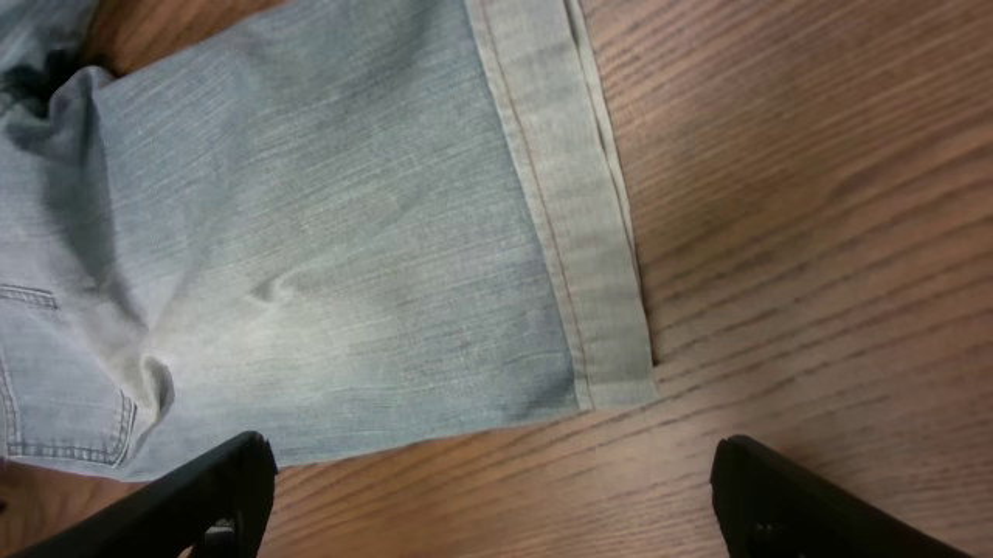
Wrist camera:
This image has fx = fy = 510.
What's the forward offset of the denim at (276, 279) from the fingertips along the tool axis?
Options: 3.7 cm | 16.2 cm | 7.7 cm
16.2 cm

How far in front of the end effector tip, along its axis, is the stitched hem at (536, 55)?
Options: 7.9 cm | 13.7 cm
13.7 cm

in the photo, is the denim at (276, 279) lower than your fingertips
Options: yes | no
no

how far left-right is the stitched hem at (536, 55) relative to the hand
1.6 cm to the right

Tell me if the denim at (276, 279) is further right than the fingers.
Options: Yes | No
No

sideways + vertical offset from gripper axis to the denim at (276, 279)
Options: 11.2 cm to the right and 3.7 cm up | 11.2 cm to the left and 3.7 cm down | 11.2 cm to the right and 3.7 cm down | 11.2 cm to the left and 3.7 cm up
11.2 cm to the left and 3.7 cm down

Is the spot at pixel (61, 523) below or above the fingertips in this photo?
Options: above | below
below

